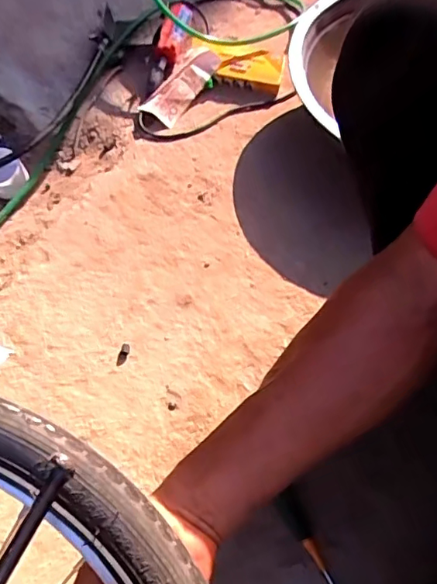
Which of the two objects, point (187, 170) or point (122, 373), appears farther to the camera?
point (187, 170)

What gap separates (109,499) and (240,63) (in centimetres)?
72.4

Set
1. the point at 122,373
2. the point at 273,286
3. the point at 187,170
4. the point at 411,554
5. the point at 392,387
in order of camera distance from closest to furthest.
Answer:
the point at 392,387 < the point at 411,554 < the point at 122,373 < the point at 273,286 < the point at 187,170

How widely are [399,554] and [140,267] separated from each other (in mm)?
460

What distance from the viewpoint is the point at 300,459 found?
37.4 centimetres

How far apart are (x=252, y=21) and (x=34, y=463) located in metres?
0.841

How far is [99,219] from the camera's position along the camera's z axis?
72.5 cm

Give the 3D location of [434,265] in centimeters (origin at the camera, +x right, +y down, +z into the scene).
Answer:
(14.7, -1.7, 35.7)

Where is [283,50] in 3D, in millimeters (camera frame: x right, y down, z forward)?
(102, -379, 851)

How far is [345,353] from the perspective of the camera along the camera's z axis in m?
0.374

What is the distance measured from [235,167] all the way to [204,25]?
10.67 inches

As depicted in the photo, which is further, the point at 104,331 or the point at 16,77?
the point at 16,77

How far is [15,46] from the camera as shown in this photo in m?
0.794

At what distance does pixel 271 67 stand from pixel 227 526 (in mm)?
708

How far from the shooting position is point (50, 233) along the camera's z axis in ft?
2.360

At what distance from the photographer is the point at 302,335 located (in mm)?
394

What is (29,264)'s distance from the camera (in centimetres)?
69.0

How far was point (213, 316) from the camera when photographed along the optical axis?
2.184ft

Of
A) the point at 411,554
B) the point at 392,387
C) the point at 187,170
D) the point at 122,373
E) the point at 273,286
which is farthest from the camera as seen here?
the point at 187,170

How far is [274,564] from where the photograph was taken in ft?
1.706

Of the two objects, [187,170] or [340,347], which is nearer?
[340,347]

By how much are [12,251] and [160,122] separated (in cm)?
29.6

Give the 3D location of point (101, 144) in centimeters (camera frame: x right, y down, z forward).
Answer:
(-17.5, -21.7, 79.1)
